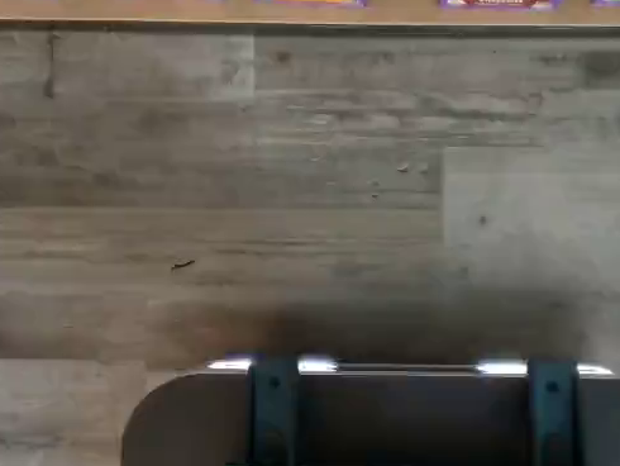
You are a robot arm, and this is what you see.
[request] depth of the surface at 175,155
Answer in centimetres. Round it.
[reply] Approximately 102 centimetres.
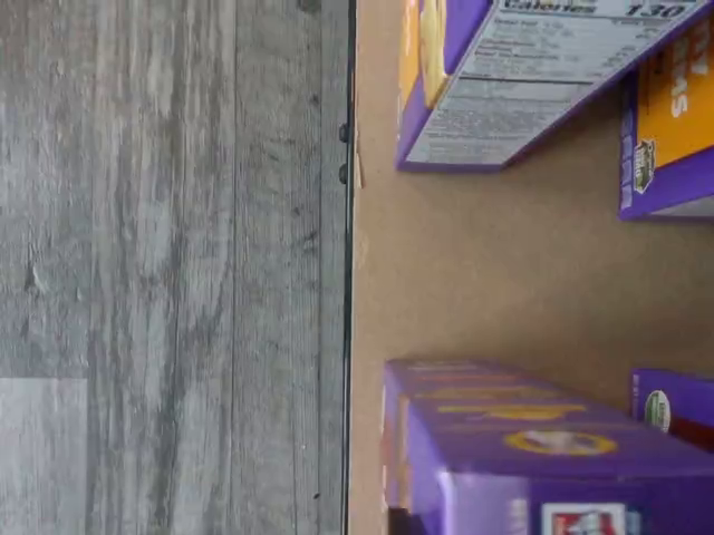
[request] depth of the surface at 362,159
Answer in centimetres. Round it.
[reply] Approximately 31 centimetres.
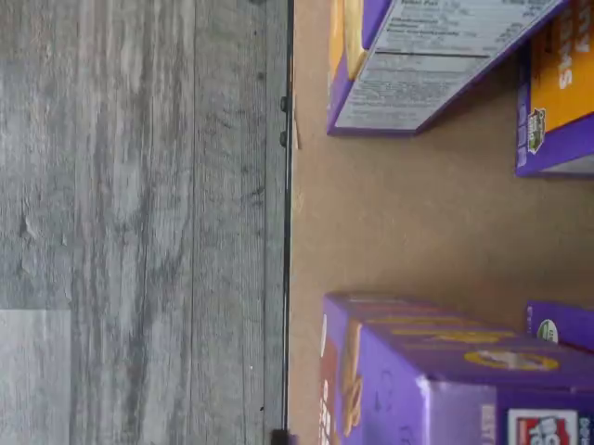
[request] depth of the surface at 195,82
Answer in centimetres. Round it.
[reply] Approximately 37 centimetres.
